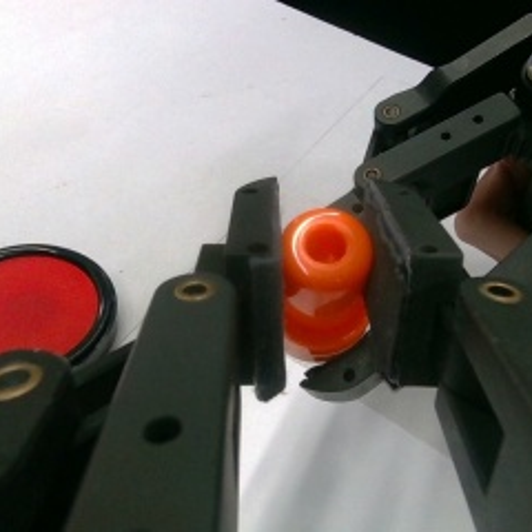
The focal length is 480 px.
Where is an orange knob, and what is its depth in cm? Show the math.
Location: (324, 238)
Edge pixels: (326, 209), (326, 357)
Apparent span = 357 - 209 = 148 px
Actual span ≈ 3.3 cm
Depth = focal length × actual span / apparent span = 480 × 3.3 / 148 = 10.7 cm
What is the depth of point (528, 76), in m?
0.13
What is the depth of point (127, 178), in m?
0.27
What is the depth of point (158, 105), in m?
0.32
